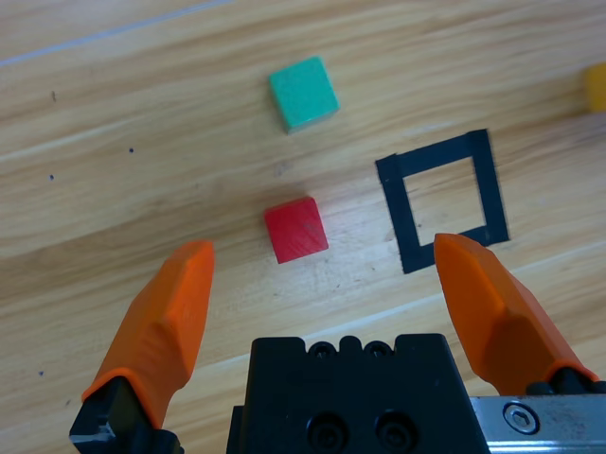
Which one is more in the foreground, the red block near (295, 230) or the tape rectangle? The red block
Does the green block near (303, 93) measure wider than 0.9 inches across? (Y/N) Y
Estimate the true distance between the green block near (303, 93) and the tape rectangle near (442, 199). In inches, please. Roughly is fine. Roughly 6 inches
